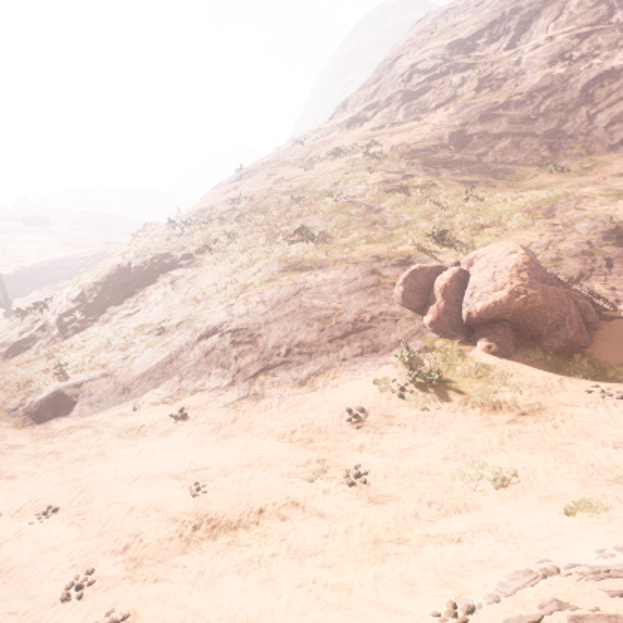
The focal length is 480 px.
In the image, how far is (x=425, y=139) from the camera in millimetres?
30846

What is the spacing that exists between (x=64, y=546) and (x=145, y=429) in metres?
4.92

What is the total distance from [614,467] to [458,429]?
3162mm

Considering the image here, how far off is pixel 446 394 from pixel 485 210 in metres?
11.1

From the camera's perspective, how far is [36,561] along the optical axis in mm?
9099

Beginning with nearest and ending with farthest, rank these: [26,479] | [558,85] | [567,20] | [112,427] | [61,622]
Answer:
[61,622], [26,479], [112,427], [558,85], [567,20]

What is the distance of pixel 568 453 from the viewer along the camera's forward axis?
10.4 meters

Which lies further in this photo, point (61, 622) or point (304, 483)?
point (304, 483)

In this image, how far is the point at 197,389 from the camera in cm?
1536

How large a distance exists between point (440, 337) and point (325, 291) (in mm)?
4337

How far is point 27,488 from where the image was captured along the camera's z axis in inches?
470

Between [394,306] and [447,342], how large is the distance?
227cm

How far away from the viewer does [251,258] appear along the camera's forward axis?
19924 mm

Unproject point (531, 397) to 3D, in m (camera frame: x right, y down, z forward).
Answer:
(5.56, 2.22, 12.66)

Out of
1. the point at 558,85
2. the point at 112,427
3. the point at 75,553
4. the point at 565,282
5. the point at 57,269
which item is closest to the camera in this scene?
the point at 75,553

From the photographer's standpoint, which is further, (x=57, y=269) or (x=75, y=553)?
(x=57, y=269)

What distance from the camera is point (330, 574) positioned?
7.69 meters

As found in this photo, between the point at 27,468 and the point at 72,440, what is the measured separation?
61.2 inches

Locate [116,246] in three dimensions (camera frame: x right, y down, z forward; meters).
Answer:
(-30.58, -10.05, 72.49)

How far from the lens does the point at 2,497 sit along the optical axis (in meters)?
11.7

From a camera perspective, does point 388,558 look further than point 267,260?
No

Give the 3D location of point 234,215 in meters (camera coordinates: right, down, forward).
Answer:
(-4.01, -4.87, 24.25)

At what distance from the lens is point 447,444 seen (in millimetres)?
11344
